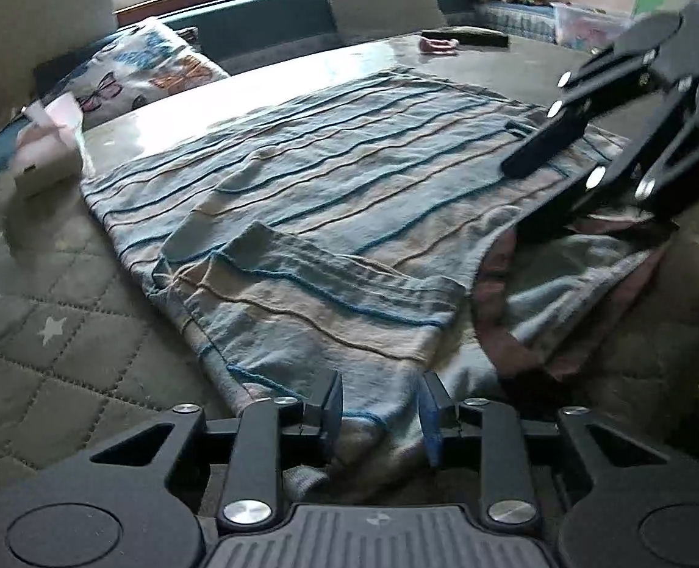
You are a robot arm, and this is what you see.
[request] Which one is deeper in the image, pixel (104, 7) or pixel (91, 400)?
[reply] pixel (104, 7)
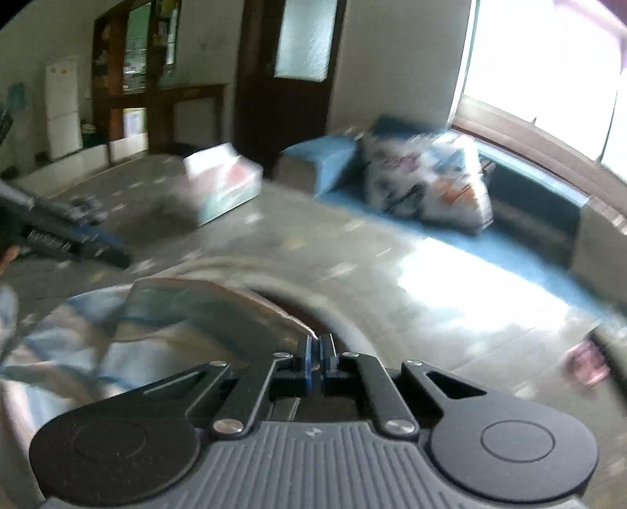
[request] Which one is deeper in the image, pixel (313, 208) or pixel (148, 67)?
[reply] pixel (148, 67)
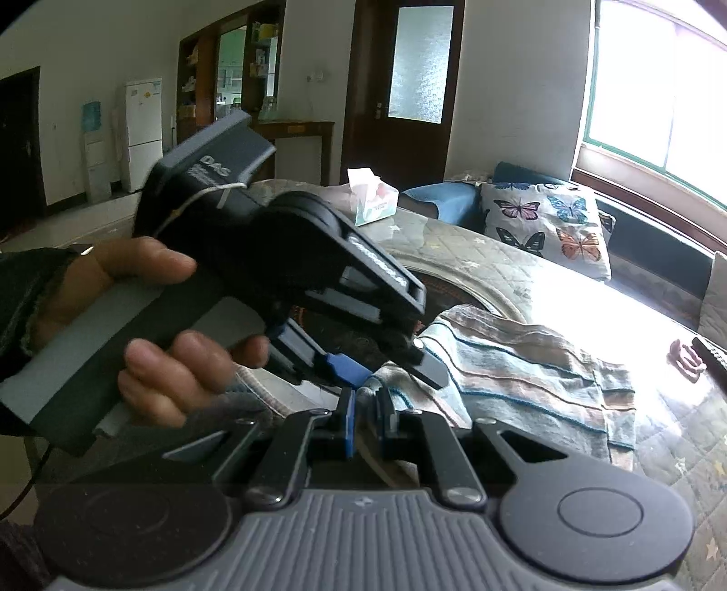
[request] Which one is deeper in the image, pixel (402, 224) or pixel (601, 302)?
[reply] pixel (402, 224)
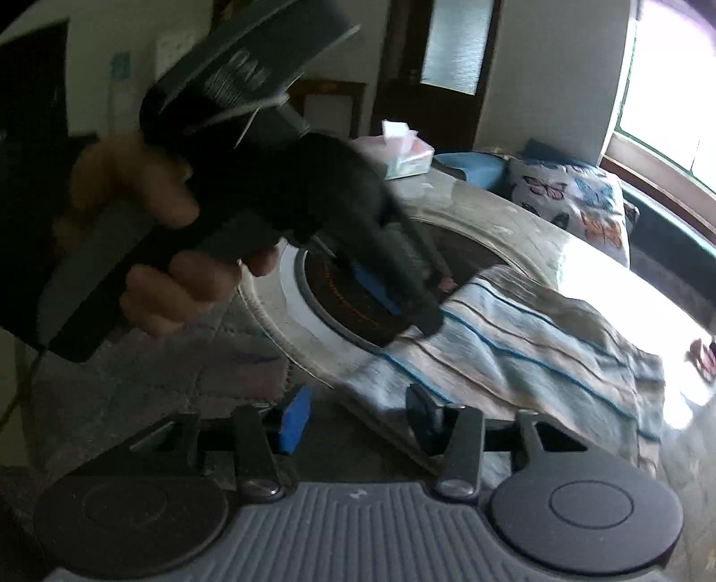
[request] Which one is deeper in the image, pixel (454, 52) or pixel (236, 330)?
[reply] pixel (454, 52)
